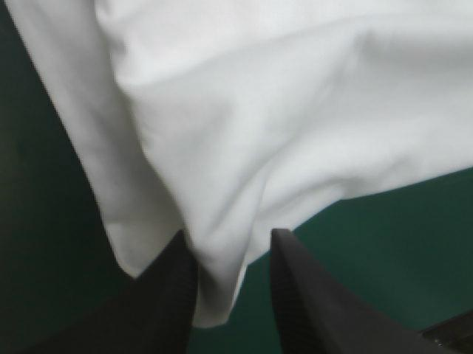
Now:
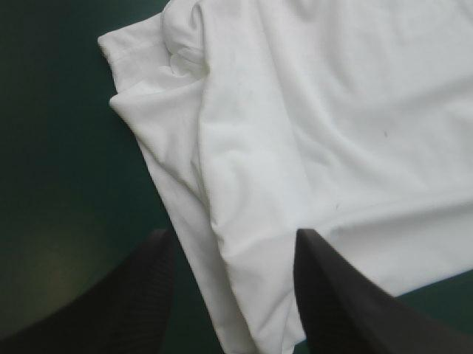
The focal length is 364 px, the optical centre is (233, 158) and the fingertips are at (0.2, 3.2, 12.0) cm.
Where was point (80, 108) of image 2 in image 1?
out of view
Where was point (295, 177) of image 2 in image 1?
out of view
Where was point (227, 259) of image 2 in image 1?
[130, 89]
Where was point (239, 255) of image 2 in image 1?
[160, 84]
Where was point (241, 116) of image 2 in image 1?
out of view
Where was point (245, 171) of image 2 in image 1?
out of view
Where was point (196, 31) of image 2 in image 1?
out of view
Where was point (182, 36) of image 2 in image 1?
out of view
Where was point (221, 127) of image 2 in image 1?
out of view
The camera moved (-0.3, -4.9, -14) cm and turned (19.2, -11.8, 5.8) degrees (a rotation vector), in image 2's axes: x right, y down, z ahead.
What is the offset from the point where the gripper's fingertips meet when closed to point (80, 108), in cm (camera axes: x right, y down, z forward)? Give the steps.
In image 1: out of view, so can't triangulate
Depth by eye ≈ 29.5 cm
Right of the camera = (x - centre x) × depth / focal length = (80 - 233) × 29.5 / 364 = -12.4 cm
Down from the camera = (y - centre y) × depth / focal length = (108 - 158) × 29.5 / 364 = -4.1 cm
Offset = (right, down, depth) - fingertips = (-12.4, -4.1, 29.5) - (0.2, 3.2, 12.0) = (-12.6, -7.3, 17.5) cm
Between the fingers? no
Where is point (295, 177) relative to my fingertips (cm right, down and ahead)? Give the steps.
In image 1: out of view, so can't triangulate
Depth by eye ≈ 29.8 cm
Right of the camera = (x - centre x) × depth / focal length = (295 - 233) × 29.8 / 364 = 5.1 cm
Down from the camera = (y - centre y) × depth / focal length = (177 - 158) × 29.8 / 364 = 1.6 cm
Offset = (right, down, depth) - fingertips = (5.1, 1.6, 29.8) - (0.2, 3.2, 12.0) = (4.9, -1.6, 17.8) cm
Between the fingers? no
